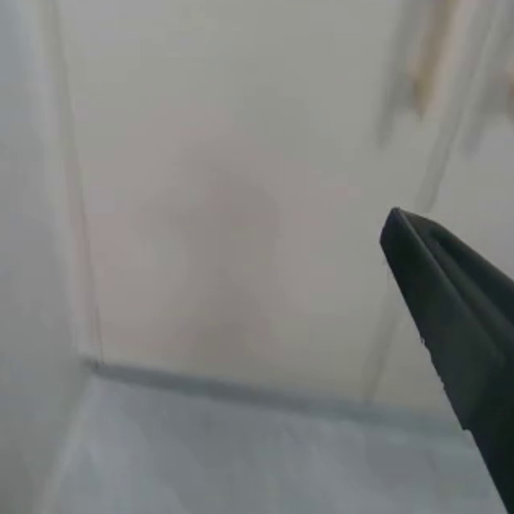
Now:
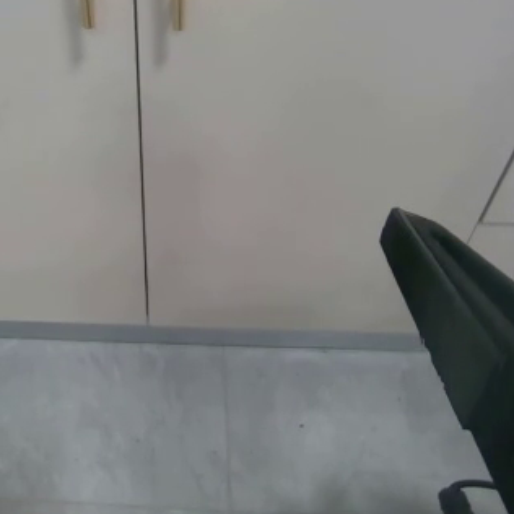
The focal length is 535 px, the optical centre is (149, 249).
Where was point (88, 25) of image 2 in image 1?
[419, 109]
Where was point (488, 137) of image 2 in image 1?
out of view
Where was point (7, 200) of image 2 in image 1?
[259, 265]
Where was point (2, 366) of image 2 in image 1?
[195, 425]
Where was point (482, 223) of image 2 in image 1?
out of view
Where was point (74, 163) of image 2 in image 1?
[342, 235]
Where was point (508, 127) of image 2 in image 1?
out of view
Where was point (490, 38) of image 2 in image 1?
out of view
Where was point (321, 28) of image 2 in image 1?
out of view
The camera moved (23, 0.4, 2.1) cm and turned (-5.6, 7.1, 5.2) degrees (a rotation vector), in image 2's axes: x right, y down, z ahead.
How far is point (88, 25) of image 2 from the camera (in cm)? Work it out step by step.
Match in image 1: (419, 109)
Lens distortion: small
Without the rotation = (419, 109) rotated by (5.6, -7.1, -5.2) degrees = (332, 40)
Shift in x = 332 − 88 = 244 px
Pixels from centre = 332 − 149 = 183 px
Depth = (focal length × move right − pixels from centre × move ahead) / shift = (535 × 23 − 183 × 2.1) / 244 = (12305 − 384.3) / 244 = 11920.7 / 244 = 48.9 cm
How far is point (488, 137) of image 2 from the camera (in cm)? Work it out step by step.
Match in image 1: out of view, so can't triangulate
Depth by eye ≈ 56.5 cm
